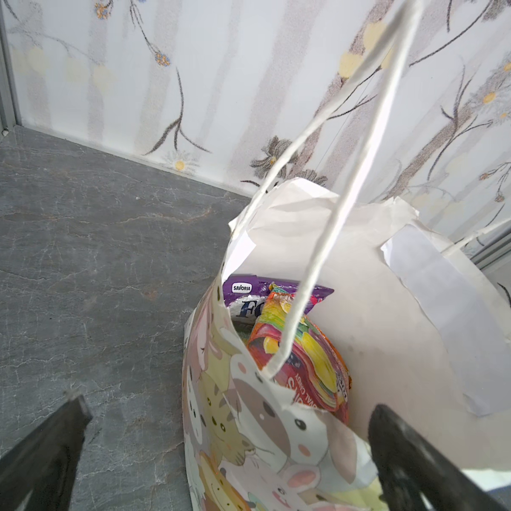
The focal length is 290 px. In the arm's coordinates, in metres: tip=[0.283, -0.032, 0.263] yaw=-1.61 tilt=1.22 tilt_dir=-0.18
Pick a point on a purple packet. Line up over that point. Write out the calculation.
Purple packet: pixel (247, 291)
Going straight down, the gripper lands at: (128, 489)
Offset right in the image: about 0.069 m
Offset up in the image: about 0.136 m
Image right, in the arm's axes = (cos(yaw), sin(yaw)) = (cos(-1.61), sin(-1.61)) = (-0.039, -0.999)
Image up, in the arm's axes = (-sin(yaw), cos(yaw)) = (0.999, -0.039)
Move = offset right * image right + offset up * image up = 0.069 * (-0.039, -0.999) + 0.136 * (0.999, -0.039) = (0.133, -0.074) m
Target = tip + move = (0.283, -0.032) + (0.133, -0.074) = (0.416, -0.106) m
Length of the move = sqrt(0.133^2 + (-0.074)^2) = 0.152 m
Lined up already (within 0.02 m)? 0.152 >= 0.02, so no
